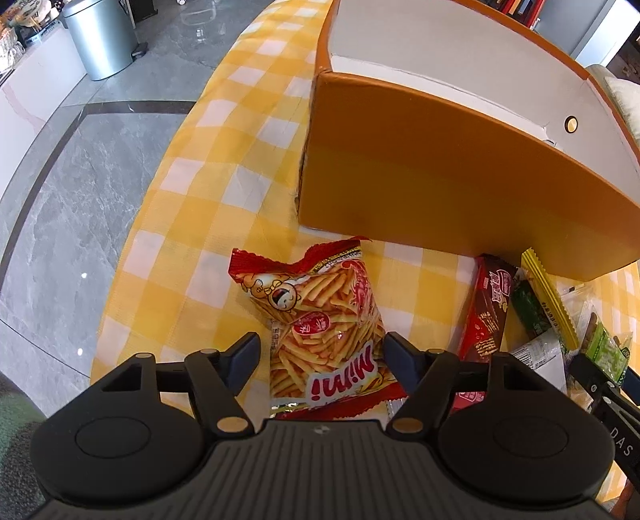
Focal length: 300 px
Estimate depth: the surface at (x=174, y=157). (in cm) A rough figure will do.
Approx. 20 cm
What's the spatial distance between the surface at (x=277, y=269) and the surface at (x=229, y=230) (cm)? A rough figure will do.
Approx. 6 cm
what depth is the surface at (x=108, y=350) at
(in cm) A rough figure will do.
Approx. 15 cm
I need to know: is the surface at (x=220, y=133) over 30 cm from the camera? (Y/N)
N
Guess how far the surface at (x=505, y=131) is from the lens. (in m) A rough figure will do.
Approx. 0.09 m
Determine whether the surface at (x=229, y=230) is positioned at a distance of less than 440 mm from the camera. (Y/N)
Y
